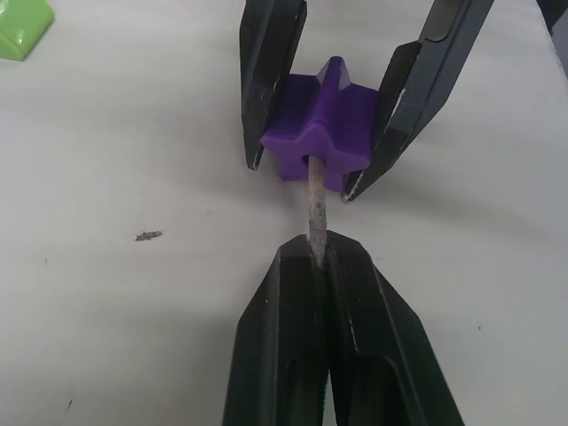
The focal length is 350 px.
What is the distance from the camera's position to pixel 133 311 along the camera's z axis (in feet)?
0.296

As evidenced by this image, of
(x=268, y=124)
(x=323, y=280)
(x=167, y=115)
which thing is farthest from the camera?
(x=167, y=115)

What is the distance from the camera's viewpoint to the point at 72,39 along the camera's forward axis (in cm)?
14.4

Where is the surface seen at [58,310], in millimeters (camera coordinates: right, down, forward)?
(-58, 25, 89)

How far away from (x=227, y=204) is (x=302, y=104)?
0.125 ft

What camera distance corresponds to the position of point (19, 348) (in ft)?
0.273

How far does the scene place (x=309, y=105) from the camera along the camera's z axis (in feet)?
0.326

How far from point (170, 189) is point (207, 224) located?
18 millimetres

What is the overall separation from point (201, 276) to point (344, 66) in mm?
72

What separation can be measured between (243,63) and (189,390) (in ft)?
0.276

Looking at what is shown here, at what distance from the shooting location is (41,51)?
13.9 cm

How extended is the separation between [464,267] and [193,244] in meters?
0.083

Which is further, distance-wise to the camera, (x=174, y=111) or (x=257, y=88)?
(x=174, y=111)

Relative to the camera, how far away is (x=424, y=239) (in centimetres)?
11.2

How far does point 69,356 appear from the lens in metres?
0.083

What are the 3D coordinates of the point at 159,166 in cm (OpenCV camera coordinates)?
(-4.1, -1.5, 11.5)

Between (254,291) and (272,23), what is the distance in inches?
2.78

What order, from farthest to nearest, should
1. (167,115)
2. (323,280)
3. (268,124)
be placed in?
(167,115) > (268,124) > (323,280)

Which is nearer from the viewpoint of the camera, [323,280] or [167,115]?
[323,280]

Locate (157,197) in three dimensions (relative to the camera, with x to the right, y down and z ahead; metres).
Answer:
(-0.039, -0.005, 0.109)

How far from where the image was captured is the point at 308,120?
0.308ft

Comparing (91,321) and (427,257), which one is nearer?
(91,321)

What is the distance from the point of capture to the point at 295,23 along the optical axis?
8.9cm
